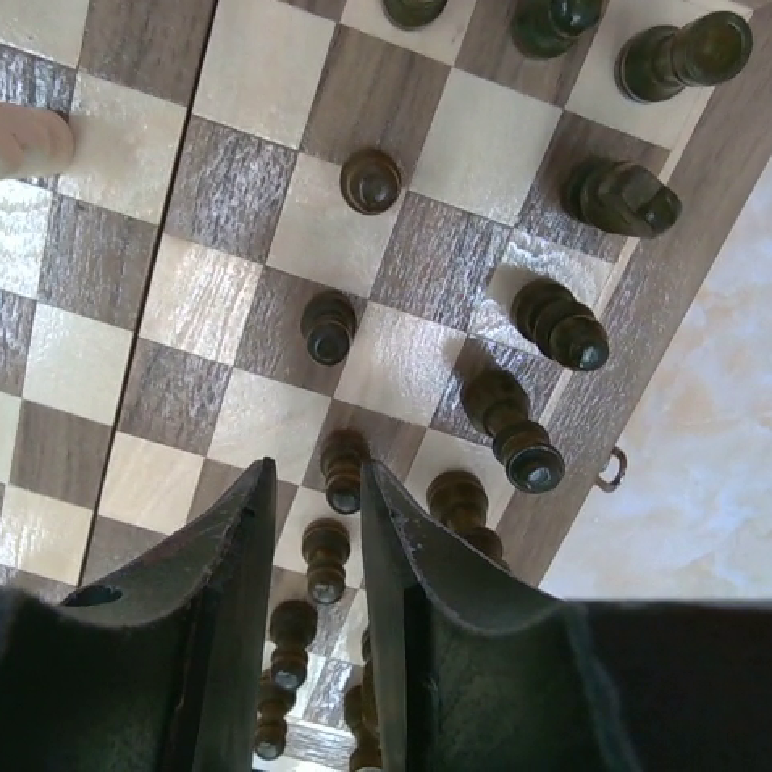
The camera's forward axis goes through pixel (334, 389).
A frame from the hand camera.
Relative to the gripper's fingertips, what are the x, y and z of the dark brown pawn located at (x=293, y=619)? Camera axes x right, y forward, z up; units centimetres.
(-1.0, 5.6, -5.5)

